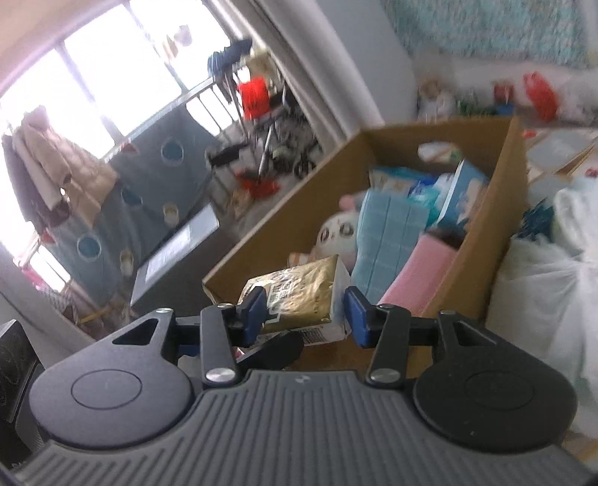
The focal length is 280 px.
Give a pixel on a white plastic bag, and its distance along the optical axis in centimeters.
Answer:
[538, 295], 15.3 centimeters

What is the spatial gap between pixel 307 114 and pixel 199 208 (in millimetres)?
1219

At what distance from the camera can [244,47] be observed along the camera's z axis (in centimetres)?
182.1

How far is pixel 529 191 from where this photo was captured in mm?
317

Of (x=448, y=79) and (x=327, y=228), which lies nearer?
(x=327, y=228)

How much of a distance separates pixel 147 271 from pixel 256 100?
1.412 m

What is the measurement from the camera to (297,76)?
142.2 cm

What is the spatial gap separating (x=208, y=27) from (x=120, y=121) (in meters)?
1.203

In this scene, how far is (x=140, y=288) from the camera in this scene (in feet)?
3.605

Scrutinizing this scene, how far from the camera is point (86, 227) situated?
5.622 ft

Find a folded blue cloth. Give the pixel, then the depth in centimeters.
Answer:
(389,239), 31.9 centimeters

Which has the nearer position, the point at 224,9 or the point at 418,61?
the point at 418,61

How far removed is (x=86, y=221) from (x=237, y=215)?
1.138 metres

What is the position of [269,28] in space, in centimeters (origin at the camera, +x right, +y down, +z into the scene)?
(-18.8, -112.3, 126.5)

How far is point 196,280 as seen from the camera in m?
1.119

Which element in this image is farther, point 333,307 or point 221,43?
point 221,43

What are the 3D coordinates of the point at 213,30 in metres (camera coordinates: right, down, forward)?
(-0.859, -1.902, 2.073)

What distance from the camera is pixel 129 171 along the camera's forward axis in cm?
187.9

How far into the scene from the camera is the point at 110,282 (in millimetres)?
1863

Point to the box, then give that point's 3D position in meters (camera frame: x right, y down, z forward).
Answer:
(482, 258), at (0.148, 0.023, 0.197)
